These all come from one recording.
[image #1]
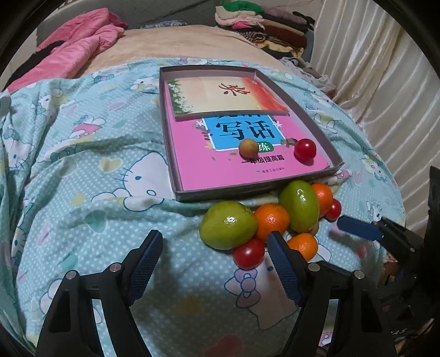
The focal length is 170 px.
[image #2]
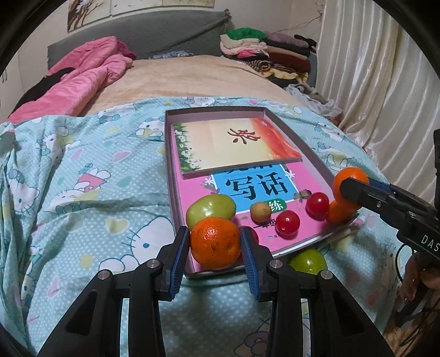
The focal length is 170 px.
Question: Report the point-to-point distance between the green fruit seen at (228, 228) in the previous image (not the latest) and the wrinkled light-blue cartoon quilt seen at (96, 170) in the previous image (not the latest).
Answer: 0.166 m

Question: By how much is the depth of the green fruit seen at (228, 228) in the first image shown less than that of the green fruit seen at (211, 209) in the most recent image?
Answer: 0.025 m

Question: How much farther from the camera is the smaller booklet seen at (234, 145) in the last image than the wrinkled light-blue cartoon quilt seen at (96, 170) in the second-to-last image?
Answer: 0.100 m

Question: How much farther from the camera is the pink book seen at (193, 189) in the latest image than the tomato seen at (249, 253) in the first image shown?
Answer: 0.076 m

